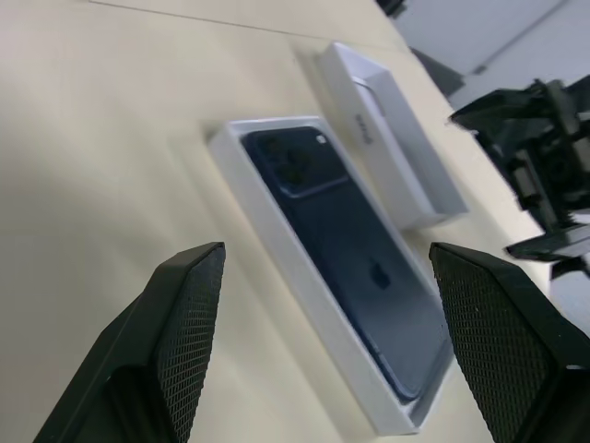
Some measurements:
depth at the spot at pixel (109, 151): 15.6 cm
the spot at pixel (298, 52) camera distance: 33.1 cm
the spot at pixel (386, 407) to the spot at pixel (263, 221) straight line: 10.7 cm
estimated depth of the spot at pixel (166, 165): 17.4 cm
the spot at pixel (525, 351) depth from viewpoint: 6.2 cm
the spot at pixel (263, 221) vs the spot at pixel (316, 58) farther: The spot at pixel (316, 58)
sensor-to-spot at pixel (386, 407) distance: 16.9 cm
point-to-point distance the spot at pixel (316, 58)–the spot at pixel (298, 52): 2.5 cm
